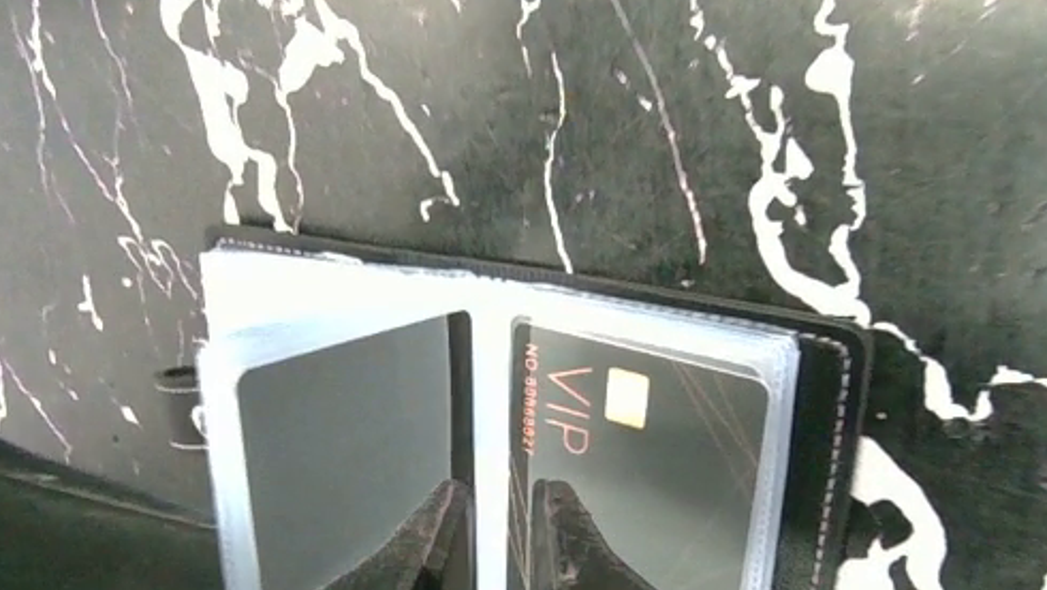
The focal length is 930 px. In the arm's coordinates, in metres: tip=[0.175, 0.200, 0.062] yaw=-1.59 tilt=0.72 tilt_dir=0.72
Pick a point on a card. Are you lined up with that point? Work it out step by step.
Card: pixel (639, 424)
Where the gripper would land if lowered vertically: (622, 406)
Error right in the image ≈ 0.004 m
Error up in the image ≈ -0.003 m
Image right, in the arm's axes = (cos(yaw), sin(yaw)) = (cos(-1.59), sin(-1.59)) = (-0.019, -1.000)
Image up, in the arm's axes = (-sin(yaw), cos(yaw)) = (1.000, -0.019)
Move = error right × image right + error up × image up = 0.004 × (-0.019, -1.000) + (-0.003) × (1.000, -0.019) = (-0.003, -0.004) m
Goal = tip + move = (0.175, 0.200) + (-0.003, -0.004) = (0.172, 0.196) m
Distance to move = √((-0.003)² + (-0.004)²) = 0.005 m
Lined up (within 0.02 m)? 0.005 < 0.02, so yes
